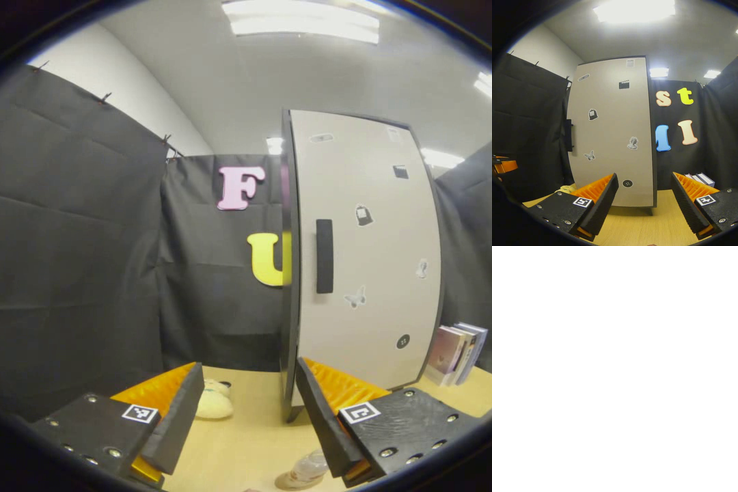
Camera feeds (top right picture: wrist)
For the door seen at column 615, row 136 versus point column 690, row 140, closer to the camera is the door seen at column 615, row 136.
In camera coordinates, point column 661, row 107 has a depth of 1091 mm.
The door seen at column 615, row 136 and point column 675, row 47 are 2347 mm apart.
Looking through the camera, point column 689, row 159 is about 795 mm away.
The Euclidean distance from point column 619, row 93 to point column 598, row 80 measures 126 mm.
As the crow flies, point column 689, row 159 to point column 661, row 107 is 686 mm.
